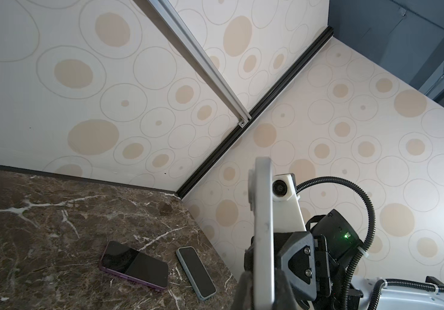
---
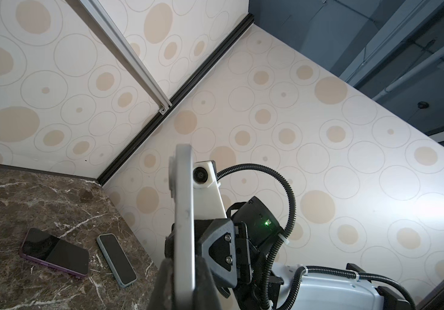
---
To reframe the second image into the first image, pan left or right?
Left
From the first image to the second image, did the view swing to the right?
Yes
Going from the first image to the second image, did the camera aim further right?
Yes
